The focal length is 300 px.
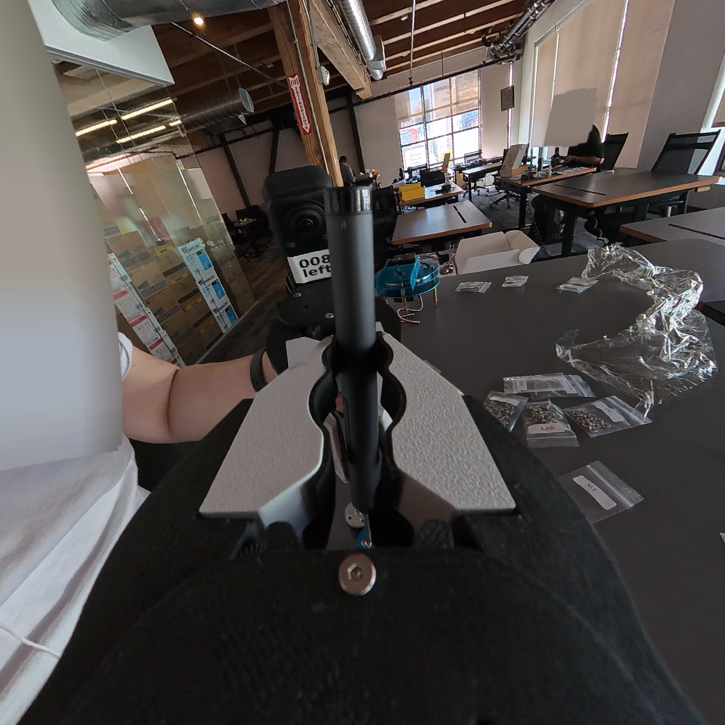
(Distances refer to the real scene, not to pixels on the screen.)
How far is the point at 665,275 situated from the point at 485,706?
0.681 m

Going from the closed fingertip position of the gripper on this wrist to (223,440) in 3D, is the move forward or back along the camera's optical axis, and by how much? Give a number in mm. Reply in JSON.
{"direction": "back", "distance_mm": 73}

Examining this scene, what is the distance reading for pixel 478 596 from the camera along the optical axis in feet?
0.156

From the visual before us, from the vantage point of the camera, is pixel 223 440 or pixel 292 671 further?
pixel 223 440

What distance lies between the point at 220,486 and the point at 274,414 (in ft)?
0.079

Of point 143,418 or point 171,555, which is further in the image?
point 143,418

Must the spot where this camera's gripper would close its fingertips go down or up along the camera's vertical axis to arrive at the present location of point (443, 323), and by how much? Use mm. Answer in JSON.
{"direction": "up", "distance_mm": 55}

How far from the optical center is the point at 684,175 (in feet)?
7.266

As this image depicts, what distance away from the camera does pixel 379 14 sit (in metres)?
4.534

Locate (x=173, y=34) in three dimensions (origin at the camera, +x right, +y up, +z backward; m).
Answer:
(-2.526, 4.398, -4.074)

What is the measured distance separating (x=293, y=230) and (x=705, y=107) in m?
5.598

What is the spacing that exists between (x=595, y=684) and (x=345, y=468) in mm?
119

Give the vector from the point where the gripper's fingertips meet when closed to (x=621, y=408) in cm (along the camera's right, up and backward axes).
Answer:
(26.2, -5.9, -15.3)

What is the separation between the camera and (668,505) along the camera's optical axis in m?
0.227

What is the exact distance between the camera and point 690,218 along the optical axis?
173.6 centimetres

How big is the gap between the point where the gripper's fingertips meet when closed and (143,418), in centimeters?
34.3

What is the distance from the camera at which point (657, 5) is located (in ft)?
12.347

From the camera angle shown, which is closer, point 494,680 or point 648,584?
point 494,680

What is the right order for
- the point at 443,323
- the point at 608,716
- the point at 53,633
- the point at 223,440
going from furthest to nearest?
1. the point at 443,323
2. the point at 53,633
3. the point at 223,440
4. the point at 608,716

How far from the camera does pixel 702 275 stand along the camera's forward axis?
1.586ft

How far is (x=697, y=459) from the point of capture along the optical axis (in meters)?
0.249

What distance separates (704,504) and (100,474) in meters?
0.466

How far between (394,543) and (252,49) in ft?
23.594

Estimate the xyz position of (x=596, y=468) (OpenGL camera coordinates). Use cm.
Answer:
(20.0, -9.1, -26.0)

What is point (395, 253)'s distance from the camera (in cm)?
280.1

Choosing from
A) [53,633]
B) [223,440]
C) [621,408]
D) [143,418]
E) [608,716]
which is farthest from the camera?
[143,418]

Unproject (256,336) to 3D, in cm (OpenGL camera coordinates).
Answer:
(-119.0, 29.5, -341.7)
